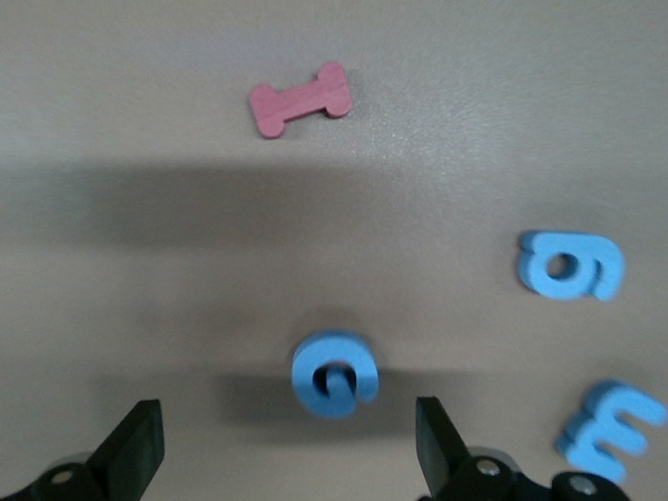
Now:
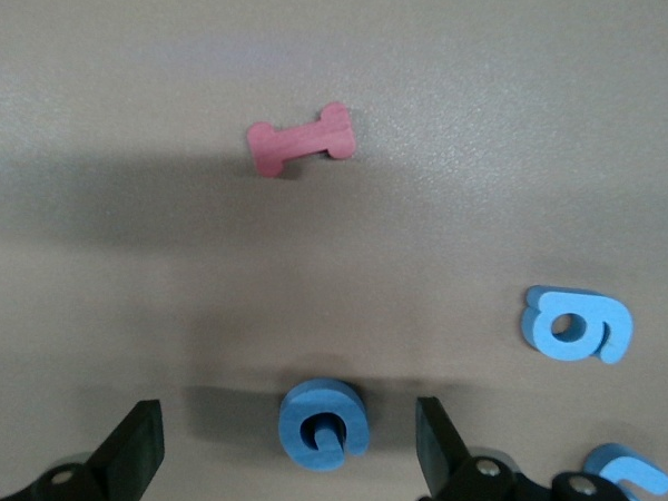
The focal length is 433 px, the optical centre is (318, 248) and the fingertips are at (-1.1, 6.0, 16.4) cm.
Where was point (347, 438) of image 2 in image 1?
[357, 383]
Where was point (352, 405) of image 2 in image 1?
[360, 351]
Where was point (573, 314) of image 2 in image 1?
[567, 254]
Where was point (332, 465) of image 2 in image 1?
[345, 410]
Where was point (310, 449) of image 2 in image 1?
[322, 397]
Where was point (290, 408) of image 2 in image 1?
[301, 358]
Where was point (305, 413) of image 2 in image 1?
[316, 362]
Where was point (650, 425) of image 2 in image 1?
[645, 359]
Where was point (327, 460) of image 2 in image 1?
[340, 406]
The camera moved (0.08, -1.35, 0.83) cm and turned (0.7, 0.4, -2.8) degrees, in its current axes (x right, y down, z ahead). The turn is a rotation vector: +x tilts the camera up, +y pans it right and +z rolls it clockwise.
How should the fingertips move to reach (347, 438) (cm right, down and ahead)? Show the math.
Same point in image 1: (357, 383)
Lens distortion: small
Without the rotation = (357, 383) rotated by (-0.7, -0.4, 2.8) degrees = (347, 390)
Shift in y = 390 - 438 = -48 px
Pixels from centre = 390 - 248 = 142 px
Depth = (focal length × move down - pixels from centre × move ahead) / shift = (433 × (-1.35) - 142 × 0.83) / (-48) = (-584.55 - 117.86) / (-48) = -702.41 / (-48) = 14.6 cm
Right of the camera = (x - centre x) × depth / focal length = (347 - 318) × 14.6 / 433 = 1.0 cm
Down from the camera = (y - centre y) × depth / focal length = (438 - 248) × 14.6 / 433 = 6.4 cm
From the fingertips = (right, down, depth) - fingertips = (1.0, 6.4, 14.6) - (-1.1, 6.0, 16.4) = (2.1, 0.4, -1.8) cm
Between the fingers? maybe
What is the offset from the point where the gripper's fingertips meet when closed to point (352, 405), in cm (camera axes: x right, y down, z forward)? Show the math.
Same point in image 1: (360, 351)
Lens distortion: small
Without the rotation = (360, 351) rotated by (-0.7, -0.4, 2.8) degrees = (352, 358)
Shift in y = 358 - 405 = -47 px
Pixels from centre = 358 - 248 = 110 px
Depth = (focal length × move down - pixels from centre × move ahead) / shift = (433 × (-1.35) - 110 × 0.83) / (-47) = (-584.55 - 91.3) / (-47) = -675.85 / (-47) = 14.4 cm
Right of the camera = (x - centre x) × depth / focal length = (352 - 318) × 14.4 / 433 = 1.1 cm
Down from the camera = (y - centre y) × depth / focal length = (405 - 248) × 14.4 / 433 = 5.2 cm
From the fingertips = (right, down, depth) - fingertips = (1.1, 5.2, 14.4) - (-1.1, 6.0, 16.4) = (2.2, -0.8, -2.0) cm
Between the fingers? maybe
